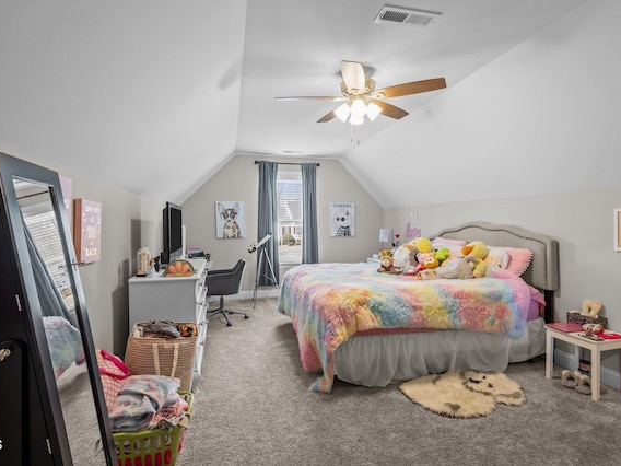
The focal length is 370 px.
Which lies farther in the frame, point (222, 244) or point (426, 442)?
point (222, 244)

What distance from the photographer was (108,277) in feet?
8.63

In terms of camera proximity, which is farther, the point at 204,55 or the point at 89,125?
the point at 204,55

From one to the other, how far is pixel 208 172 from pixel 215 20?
3857mm

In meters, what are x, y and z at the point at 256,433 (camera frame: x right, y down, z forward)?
(-0.33, 1.22, 2.23)

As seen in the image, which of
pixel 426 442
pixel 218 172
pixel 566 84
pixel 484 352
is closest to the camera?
pixel 426 442

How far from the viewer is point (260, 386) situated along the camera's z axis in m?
2.88

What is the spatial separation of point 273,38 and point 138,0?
54.4 inches

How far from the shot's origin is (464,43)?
254cm

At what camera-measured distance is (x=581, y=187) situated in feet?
10.2

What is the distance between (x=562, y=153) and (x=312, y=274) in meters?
2.58

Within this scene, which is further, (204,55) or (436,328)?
(436,328)

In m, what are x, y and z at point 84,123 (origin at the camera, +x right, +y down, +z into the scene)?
(-0.99, -0.48, 1.62)

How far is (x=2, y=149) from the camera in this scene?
1.31 meters

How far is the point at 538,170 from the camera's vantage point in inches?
132

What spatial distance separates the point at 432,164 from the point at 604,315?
2.43 m

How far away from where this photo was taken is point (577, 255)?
3.14m

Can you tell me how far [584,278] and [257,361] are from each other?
296 centimetres

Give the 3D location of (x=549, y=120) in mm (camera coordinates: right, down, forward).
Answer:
(1918, -899, 2901)

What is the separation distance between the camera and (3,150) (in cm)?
132

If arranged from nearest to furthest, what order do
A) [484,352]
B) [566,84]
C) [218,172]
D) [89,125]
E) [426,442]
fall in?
[89,125]
[426,442]
[566,84]
[484,352]
[218,172]

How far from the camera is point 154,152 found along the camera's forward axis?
113 inches

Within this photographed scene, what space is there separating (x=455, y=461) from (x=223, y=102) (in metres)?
3.12
